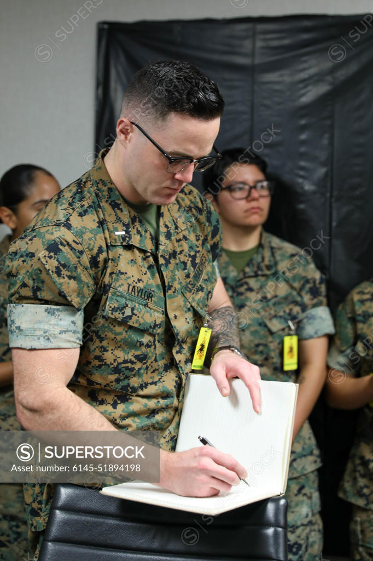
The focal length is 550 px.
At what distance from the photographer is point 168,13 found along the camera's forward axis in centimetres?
264

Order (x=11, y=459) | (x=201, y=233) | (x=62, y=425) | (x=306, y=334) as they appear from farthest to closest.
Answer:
(x=306, y=334) > (x=11, y=459) > (x=201, y=233) > (x=62, y=425)

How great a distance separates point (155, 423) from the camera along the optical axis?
4.19ft

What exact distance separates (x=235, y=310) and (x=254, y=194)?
0.50 meters

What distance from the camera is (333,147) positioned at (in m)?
2.59

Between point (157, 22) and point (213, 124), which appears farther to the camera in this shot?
point (157, 22)

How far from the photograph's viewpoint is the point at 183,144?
118 cm

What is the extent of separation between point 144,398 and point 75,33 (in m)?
2.06

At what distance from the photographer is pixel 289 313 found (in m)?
2.34

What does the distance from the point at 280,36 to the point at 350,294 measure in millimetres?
1229

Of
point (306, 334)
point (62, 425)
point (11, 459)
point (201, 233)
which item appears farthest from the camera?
point (306, 334)

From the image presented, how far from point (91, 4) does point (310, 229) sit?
1499mm

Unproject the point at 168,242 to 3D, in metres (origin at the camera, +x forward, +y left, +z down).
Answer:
(1.36, 0.04, -0.09)

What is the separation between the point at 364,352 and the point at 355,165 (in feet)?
2.89

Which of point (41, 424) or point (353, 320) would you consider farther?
point (353, 320)

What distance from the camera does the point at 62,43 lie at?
8.78 ft

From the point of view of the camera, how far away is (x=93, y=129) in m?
2.69

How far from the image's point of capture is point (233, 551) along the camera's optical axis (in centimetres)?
103

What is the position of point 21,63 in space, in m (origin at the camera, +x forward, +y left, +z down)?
(2.67, 0.80, -1.04)

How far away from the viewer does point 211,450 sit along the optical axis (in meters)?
1.01

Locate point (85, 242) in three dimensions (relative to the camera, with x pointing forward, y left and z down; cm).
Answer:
(117, 21, -8)

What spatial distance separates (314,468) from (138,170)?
5.25ft

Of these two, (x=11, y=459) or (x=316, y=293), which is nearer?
(x=11, y=459)
